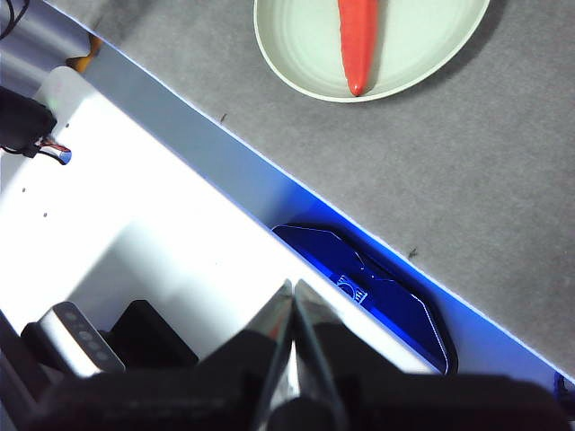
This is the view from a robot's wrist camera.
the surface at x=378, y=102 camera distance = 13.5 in
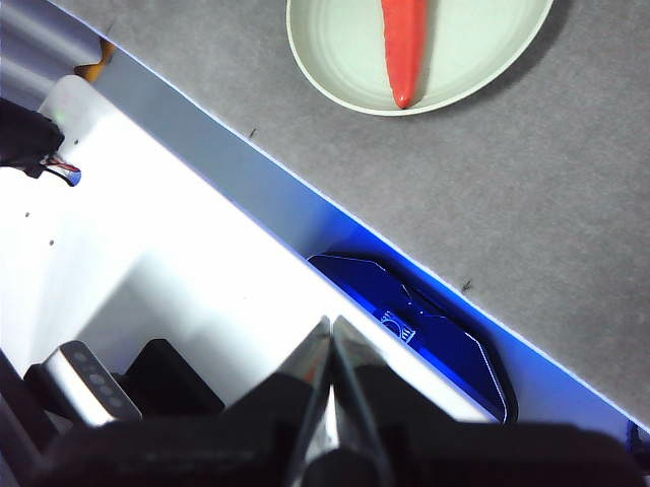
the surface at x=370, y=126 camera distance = 14.1 in
